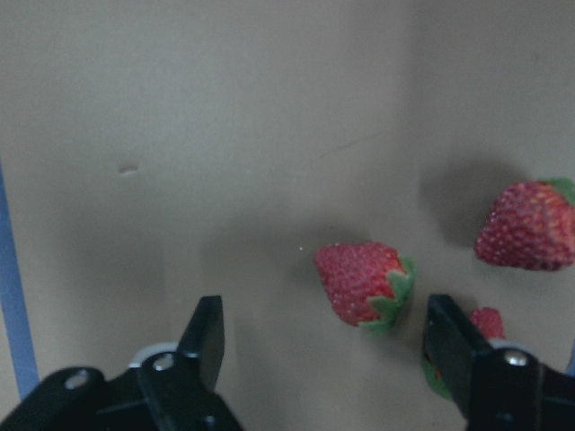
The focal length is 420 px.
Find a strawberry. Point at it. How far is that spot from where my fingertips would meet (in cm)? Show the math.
Where the fingertips would meet: at (324, 315), depth ≈ 15.9 cm
Strawberry: at (527, 233), depth ≈ 13.5 cm
Forward = object depth - fingertip depth = 13.5 - 15.9 = -2.4 cm
Right of the fingertips ≈ 6.4 cm
Down from the fingertips ≈ -3.2 cm
Total distance = √(forward² + right² + down²) = √((-2.4)² + 6.4² + (-3.2)²) = 7.5 cm
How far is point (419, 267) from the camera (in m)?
0.165
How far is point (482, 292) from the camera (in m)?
0.170
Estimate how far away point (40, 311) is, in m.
0.167
